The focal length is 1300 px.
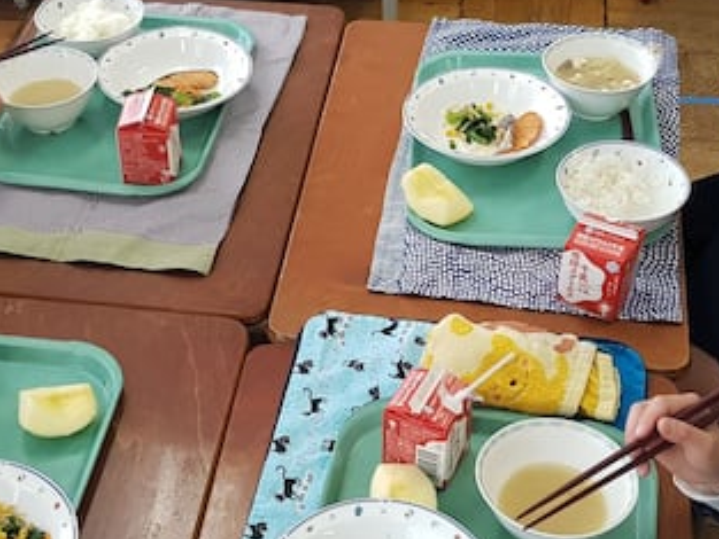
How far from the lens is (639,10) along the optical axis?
10.5 feet

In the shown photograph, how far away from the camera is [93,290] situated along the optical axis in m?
1.40

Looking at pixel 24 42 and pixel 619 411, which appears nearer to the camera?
pixel 619 411

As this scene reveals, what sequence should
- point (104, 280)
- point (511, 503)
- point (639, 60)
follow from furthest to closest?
1. point (639, 60)
2. point (104, 280)
3. point (511, 503)

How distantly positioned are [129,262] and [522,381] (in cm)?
46

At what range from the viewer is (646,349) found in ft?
4.37

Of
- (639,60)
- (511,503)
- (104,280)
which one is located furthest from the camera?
(639,60)

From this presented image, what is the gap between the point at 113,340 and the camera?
1.32 meters

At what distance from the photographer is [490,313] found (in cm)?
137

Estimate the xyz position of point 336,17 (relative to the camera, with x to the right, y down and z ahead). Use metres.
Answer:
(-0.03, -0.36, 1.85)

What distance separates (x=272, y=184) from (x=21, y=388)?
0.41 metres

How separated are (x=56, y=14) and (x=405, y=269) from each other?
2.29ft

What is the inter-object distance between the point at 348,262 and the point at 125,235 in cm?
25

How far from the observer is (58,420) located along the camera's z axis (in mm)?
1207

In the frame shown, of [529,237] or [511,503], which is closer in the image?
[511,503]

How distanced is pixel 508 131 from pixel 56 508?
2.49 ft

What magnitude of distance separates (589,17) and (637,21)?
0.11 metres

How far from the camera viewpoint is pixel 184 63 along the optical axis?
1.73 meters

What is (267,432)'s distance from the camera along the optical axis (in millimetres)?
1231

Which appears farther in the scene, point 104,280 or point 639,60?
point 639,60

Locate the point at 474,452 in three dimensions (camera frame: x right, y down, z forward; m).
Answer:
(0.11, 0.17, 1.22)

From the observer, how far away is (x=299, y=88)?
67.0 inches

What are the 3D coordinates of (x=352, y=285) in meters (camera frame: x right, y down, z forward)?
(-0.01, 0.02, 1.40)
